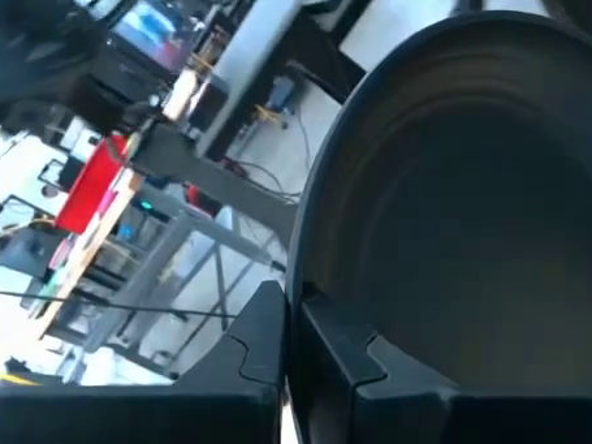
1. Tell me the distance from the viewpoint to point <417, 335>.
About 145 mm from the camera.
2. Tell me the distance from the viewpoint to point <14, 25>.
About 203 mm from the camera.
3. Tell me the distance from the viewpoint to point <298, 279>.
About 99 mm from the camera.
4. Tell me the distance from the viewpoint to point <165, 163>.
About 556 mm from the camera.
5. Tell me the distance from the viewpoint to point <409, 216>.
About 149 mm from the camera.
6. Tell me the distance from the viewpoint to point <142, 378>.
About 2582 mm from the camera.
